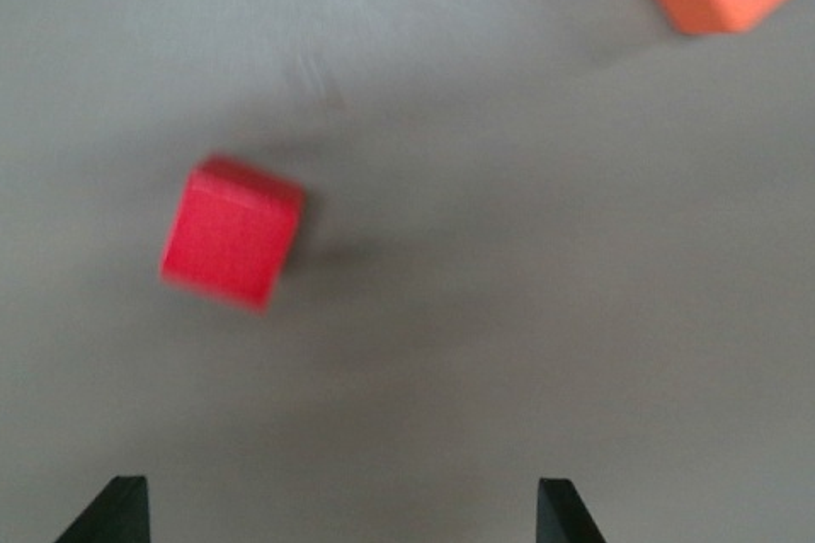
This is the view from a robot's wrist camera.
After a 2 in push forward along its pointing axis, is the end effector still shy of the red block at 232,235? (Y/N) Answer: Y
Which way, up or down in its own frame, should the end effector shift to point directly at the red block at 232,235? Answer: up
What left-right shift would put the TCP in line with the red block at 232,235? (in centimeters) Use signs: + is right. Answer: -5.5
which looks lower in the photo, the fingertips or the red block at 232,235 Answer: the fingertips
